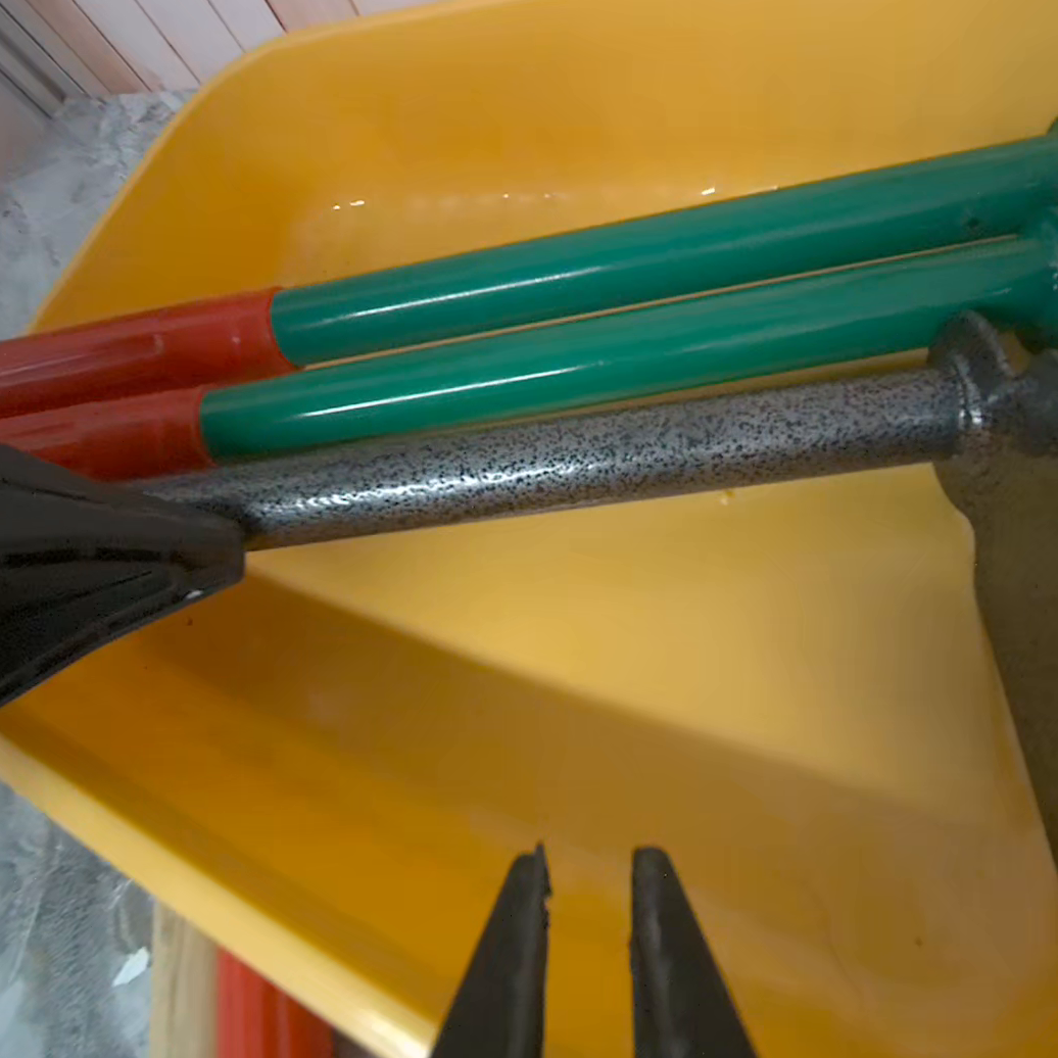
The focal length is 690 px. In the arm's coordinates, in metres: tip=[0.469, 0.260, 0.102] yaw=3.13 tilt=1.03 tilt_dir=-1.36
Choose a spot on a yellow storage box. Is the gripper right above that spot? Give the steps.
Yellow storage box: pixel (712, 16)
Going straight down, the gripper lands at: (715, 907)
Offset right in the picture ≈ 0.031 m
Offset up in the picture ≈ 0.219 m
Picture right, in the arm's axes = (cos(yaw), sin(yaw)) = (cos(3.13), sin(3.13)) = (-1.000, 0.012)
Picture up, in the arm's axes = (-sin(yaw), cos(yaw)) = (-0.012, -1.000)
Move = offset right × picture right + offset up × picture up = 0.031 × (-1.000, 0.012) + 0.219 × (-0.012, -1.000) = (-0.034, -0.219) m
Goal = tip + move = (0.469, 0.260) + (-0.034, -0.219) = (0.435, 0.041) m
Distance to move = √((-0.034)² + (-0.219)²) = 0.222 m
Lined up (within 0.02 m)? 0.222 ≥ 0.02, so no
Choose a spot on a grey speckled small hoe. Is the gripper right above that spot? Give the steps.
Grey speckled small hoe: pixel (608, 460)
Going straight down, the gripper lands at: (715, 907)
Offset right in the picture ≈ -0.006 m
Offset up in the picture ≈ 0.081 m
Picture right, in the arm's axes = (cos(yaw), sin(yaw)) = (cos(3.13), sin(3.13)) = (-1.000, 0.012)
Picture up, in the arm's axes = (-sin(yaw), cos(yaw)) = (-0.012, -1.000)
Move = offset right × picture right + offset up × picture up = -0.006 × (-1.000, 0.012) + 0.081 × (-0.012, -1.000) = (0.005, -0.081) m
Goal = tip + move = (0.469, 0.260) + (0.005, -0.081) = (0.474, 0.179) m
Distance to move = √(0.005² + (-0.081)²) = 0.081 m
Lined up (within 0.02 m)? 0.081 ≥ 0.02, so no
